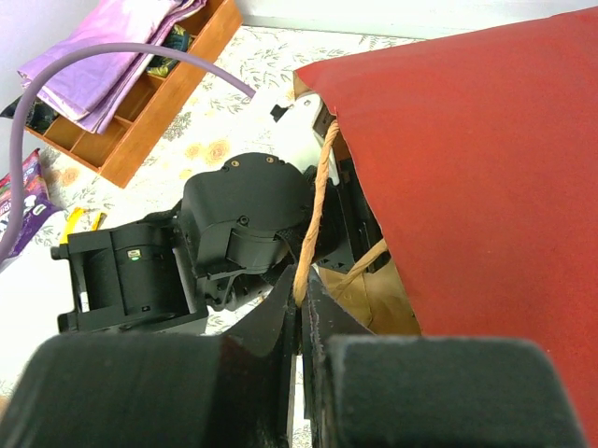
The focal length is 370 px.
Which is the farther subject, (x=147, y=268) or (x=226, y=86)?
(x=226, y=86)

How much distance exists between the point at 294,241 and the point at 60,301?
0.136 meters

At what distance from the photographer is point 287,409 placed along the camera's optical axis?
6.1 cm

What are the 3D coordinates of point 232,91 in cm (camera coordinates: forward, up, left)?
(56.1, 21.0, 10.8)

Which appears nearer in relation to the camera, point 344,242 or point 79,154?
point 344,242

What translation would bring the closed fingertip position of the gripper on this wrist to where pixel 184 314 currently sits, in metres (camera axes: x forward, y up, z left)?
(0.082, -0.036, 0.074)

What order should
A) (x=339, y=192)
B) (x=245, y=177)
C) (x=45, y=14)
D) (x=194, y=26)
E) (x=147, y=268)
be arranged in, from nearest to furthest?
(x=245, y=177), (x=147, y=268), (x=339, y=192), (x=194, y=26), (x=45, y=14)

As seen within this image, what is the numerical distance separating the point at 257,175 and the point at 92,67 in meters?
0.501

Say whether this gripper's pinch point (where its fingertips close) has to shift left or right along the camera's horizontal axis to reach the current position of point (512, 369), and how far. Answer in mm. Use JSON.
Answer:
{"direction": "right", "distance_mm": 19}

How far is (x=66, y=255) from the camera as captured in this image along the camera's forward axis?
8.44 inches

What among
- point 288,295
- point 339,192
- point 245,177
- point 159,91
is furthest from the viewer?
point 159,91

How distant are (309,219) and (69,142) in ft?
1.945

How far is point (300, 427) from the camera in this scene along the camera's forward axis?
0.306ft

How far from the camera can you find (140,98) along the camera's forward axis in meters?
0.571

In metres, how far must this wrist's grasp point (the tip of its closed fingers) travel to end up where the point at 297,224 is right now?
0.053

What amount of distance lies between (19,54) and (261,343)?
2.645ft

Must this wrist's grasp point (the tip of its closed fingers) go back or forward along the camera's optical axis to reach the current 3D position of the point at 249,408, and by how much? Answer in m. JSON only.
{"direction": "back", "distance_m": 0.107}

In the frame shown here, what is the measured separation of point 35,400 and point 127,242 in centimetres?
21.9

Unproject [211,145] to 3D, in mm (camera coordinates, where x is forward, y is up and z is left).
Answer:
(533, 122, 132)

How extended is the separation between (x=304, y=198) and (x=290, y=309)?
4.65 inches

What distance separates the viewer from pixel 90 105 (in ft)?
1.738

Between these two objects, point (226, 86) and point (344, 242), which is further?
point (226, 86)

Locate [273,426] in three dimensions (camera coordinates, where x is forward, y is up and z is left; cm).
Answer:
(6.1, -3.3, 0.5)

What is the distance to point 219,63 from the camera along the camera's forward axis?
59.4cm

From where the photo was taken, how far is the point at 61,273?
21.0 centimetres

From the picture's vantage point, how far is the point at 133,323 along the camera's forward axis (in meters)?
0.211

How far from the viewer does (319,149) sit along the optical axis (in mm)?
276
